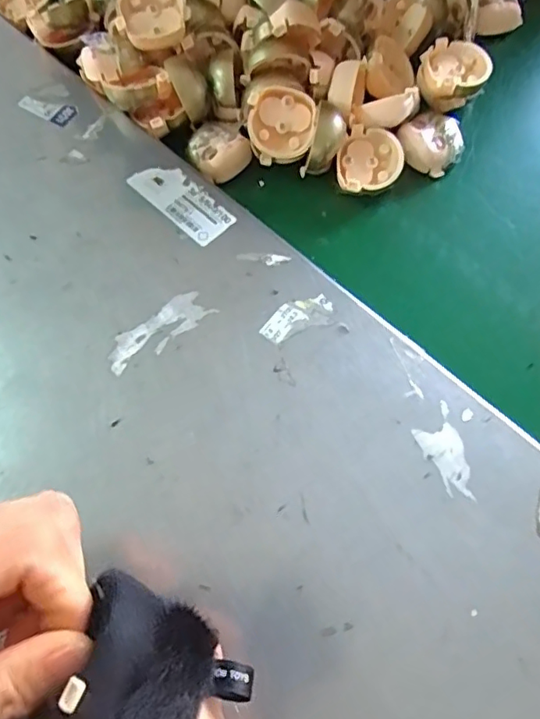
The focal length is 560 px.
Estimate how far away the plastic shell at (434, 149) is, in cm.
42.1
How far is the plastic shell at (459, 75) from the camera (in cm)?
42.4
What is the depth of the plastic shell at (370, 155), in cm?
40.9
